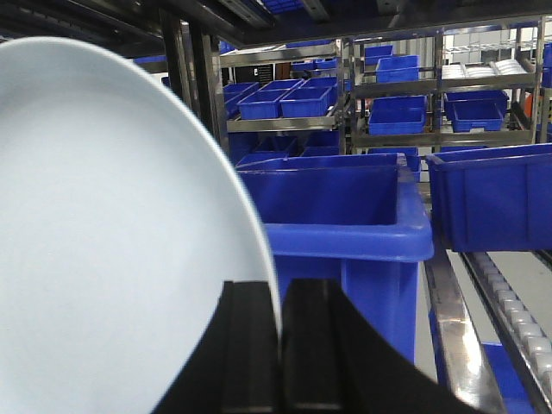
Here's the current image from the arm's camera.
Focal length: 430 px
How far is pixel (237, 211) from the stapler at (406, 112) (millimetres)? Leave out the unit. Not in frame
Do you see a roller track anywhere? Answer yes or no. Yes
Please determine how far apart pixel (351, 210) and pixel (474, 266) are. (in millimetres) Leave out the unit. 225
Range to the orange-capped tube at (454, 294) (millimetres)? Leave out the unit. Not found
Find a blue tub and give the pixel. (345, 216)
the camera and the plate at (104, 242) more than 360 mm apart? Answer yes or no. No
